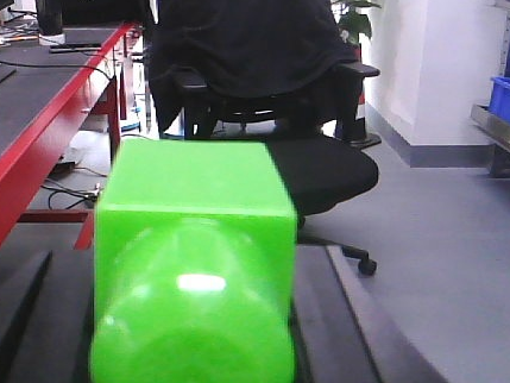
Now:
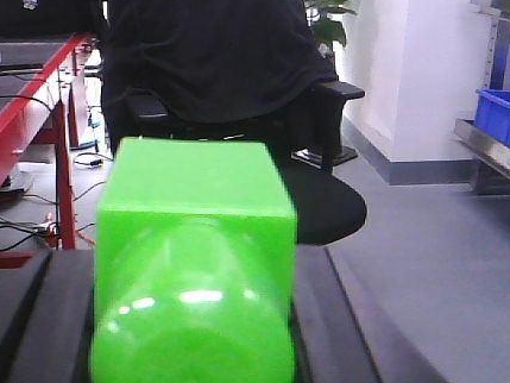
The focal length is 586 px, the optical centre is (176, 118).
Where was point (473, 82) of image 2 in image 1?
[489, 71]
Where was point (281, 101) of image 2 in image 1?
[311, 81]
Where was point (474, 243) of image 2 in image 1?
[486, 216]
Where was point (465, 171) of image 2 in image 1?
[482, 156]
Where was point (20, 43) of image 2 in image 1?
[78, 28]
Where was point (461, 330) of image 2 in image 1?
[468, 285]
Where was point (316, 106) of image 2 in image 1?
[338, 84]
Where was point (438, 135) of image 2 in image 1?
[456, 120]
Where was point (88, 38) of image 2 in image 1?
[136, 25]
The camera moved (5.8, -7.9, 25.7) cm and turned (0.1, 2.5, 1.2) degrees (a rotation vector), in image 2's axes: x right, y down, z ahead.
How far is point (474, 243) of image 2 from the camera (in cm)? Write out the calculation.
Match in image 1: (486, 216)
Lens distortion: small
Without the rotation = (486, 216) rotated by (-0.1, -2.5, -1.2) degrees = (456, 209)
Parallax in y = 209 - 243 = -34 px
Pixels from centre = 209 - 118 = 91 px
Depth = (focal length * move down - pixels from centre * move ahead) / parallax = (586 * (-7.9) - 91 * 25.7) / (-34) = (-4629.4 - 2338.7) / (-34) = -6968.1 / (-34) = 204.9 cm
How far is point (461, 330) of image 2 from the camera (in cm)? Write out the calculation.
Match in image 1: (468, 285)
Lens distortion: small
Without the rotation = (468, 285) rotated by (-0.1, -2.5, -1.2) degrees = (440, 277)
Parallax in y = 277 - 330 = -53 px
Pixels from centre = 277 - 118 = 159 px
Depth = (focal length * move down - pixels from centre * move ahead) / parallax = (586 * (-7.9) - 159 * 25.7) / (-53) = (-4629.4 - 4086.3) / (-53) = -8715.7 / (-53) = 164.4 cm
